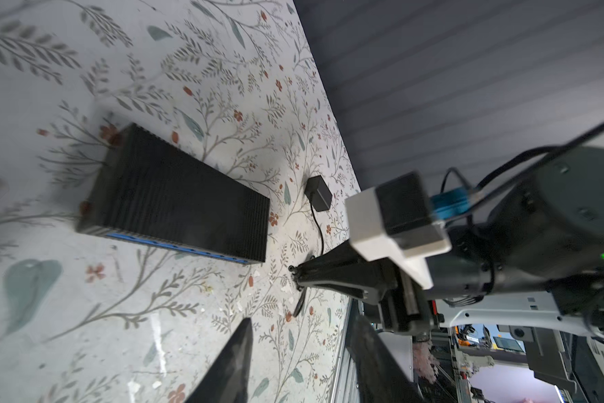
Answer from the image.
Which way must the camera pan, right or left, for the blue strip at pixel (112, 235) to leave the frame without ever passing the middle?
right

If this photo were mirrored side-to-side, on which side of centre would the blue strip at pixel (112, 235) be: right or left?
right

